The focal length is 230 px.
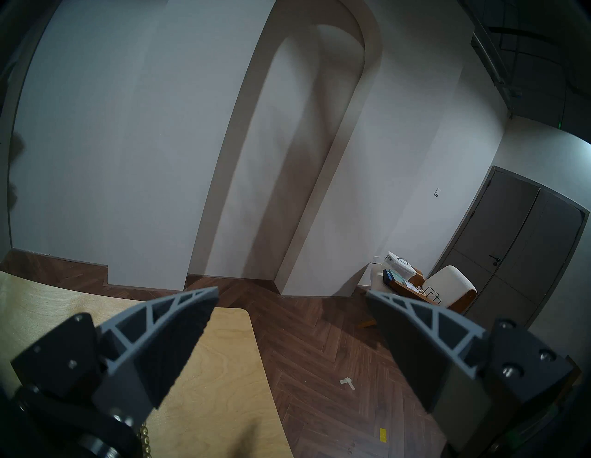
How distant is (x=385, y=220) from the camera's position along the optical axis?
198.6 centimetres

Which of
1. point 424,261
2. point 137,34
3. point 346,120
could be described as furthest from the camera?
point 424,261

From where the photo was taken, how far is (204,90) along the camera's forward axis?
1.05 metres

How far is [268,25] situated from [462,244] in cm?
320.8

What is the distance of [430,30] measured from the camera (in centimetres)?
134.6

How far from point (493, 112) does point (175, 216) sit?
3626 millimetres

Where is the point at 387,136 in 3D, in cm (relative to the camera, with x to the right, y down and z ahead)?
(71.1, -68.8, 160.6)

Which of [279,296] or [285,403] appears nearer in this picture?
[285,403]

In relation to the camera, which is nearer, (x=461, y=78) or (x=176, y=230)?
(x=176, y=230)

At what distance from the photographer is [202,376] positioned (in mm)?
354

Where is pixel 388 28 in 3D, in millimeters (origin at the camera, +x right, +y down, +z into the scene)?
(636, -1330, 1245)

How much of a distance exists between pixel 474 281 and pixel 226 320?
123.98 inches

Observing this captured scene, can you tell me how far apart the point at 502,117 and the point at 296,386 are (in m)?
3.87

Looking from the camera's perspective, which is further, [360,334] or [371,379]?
[360,334]

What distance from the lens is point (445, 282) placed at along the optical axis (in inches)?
70.47

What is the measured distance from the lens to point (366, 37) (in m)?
1.36

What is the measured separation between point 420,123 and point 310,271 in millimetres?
1507

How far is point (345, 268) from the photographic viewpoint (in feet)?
6.74

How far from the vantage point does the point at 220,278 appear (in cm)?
176.3

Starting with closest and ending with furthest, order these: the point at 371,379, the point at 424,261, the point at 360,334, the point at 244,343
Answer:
the point at 244,343, the point at 371,379, the point at 360,334, the point at 424,261

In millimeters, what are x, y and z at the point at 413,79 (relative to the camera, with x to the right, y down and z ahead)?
(896, -1104, 1478)

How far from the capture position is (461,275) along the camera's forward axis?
5.639 feet

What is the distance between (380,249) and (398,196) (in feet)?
2.23
